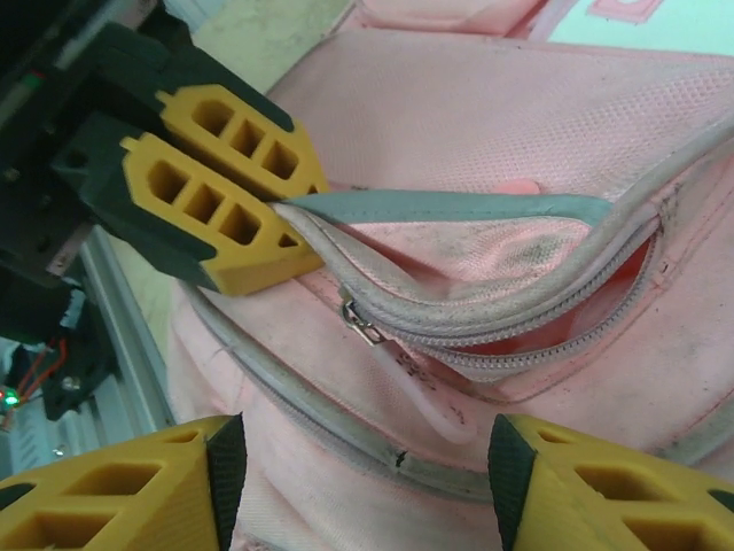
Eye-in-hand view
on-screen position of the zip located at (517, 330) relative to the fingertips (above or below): above
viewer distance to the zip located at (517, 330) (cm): 9.9
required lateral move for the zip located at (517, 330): right
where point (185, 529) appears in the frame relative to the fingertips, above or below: below
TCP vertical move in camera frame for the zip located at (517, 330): up
